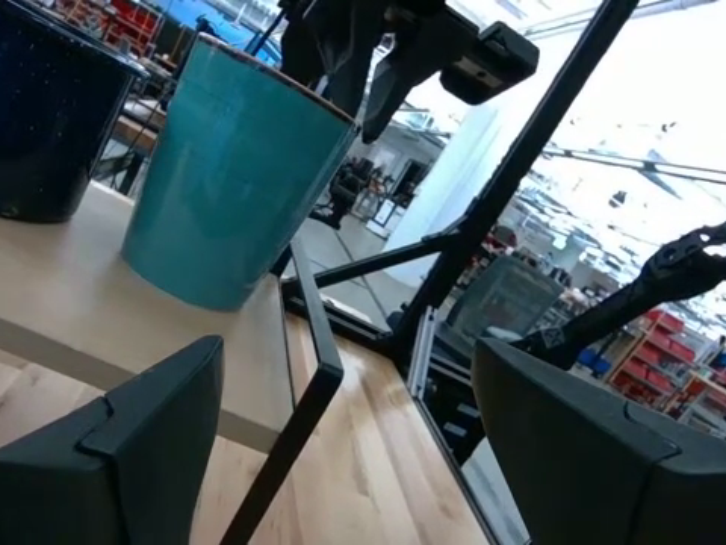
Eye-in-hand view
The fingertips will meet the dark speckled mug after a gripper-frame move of 14.3 cm to the left, 5.6 cm up and 12.3 cm forward.
